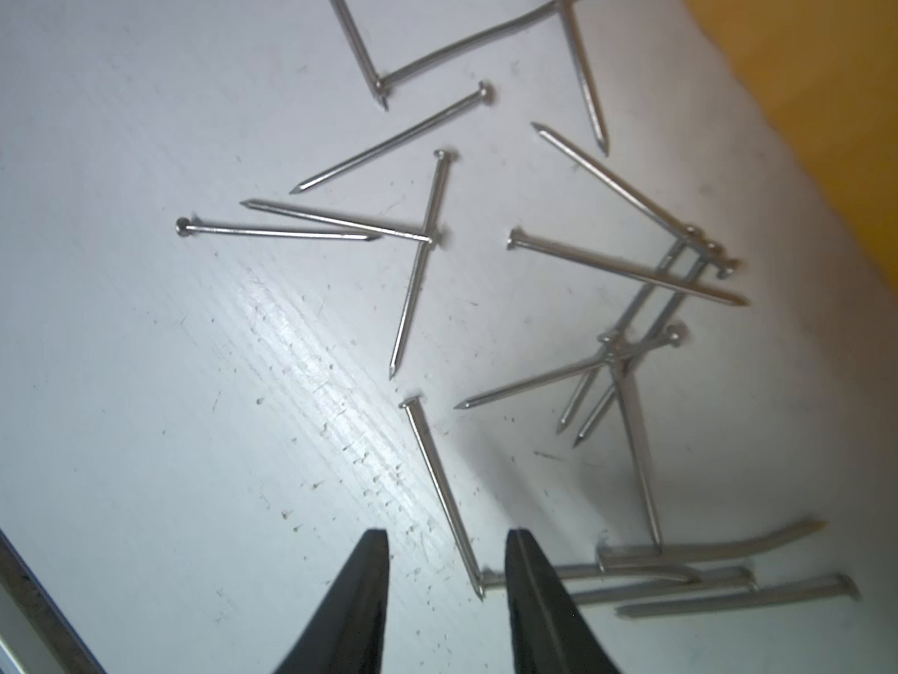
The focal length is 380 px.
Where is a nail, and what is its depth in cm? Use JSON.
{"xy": [482, 94], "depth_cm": 12.2}
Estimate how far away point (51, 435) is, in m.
0.15
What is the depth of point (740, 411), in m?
0.12
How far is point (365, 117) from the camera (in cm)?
12.8
